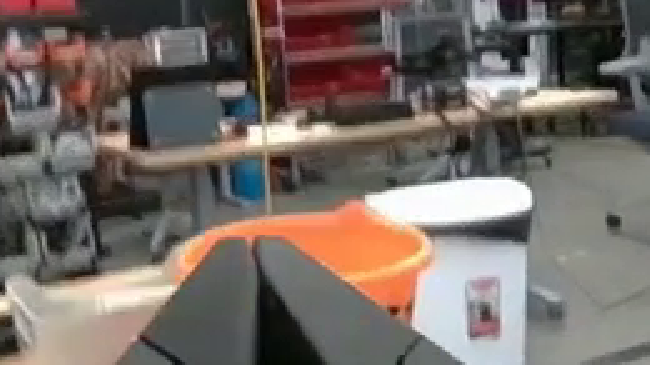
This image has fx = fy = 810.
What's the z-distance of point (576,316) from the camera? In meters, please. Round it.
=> About 3.08 m.
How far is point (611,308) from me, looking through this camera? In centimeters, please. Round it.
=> About 312 cm.
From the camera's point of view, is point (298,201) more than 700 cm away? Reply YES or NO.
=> NO.
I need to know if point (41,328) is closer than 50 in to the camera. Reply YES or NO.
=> YES.
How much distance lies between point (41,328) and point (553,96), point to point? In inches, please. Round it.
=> About 108 in.
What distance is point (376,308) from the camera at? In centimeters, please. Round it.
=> About 8 cm.
